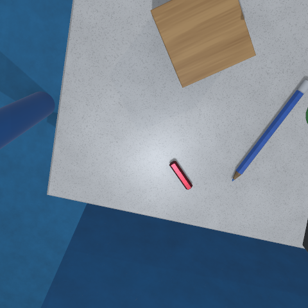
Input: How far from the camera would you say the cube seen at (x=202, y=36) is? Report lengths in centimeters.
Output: 22.3 centimeters.
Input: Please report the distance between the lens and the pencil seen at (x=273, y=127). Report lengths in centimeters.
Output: The pencil seen at (x=273, y=127) sits about 29.8 centimeters away.
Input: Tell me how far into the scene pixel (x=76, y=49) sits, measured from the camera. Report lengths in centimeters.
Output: Around 28.4 centimeters.
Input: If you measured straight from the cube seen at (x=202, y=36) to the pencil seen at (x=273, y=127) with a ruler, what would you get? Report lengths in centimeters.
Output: approx 12.5 centimeters
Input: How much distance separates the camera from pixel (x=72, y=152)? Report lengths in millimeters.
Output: Roughly 319 millimeters from the viewpoint.
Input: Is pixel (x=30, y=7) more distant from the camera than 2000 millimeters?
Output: No
